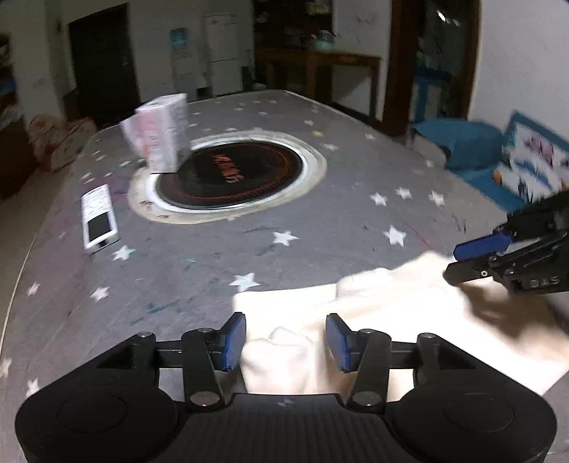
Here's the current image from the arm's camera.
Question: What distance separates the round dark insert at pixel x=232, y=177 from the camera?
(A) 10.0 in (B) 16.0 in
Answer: B

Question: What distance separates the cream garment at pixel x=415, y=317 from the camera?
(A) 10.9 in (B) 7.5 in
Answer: B

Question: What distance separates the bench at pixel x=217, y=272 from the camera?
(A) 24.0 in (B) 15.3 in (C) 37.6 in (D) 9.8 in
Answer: D

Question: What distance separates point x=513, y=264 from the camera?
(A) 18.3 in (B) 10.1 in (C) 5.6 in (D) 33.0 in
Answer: C

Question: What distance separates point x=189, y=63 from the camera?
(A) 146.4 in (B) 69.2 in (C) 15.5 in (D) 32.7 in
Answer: A

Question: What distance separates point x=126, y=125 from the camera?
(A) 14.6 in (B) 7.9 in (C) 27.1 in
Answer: A

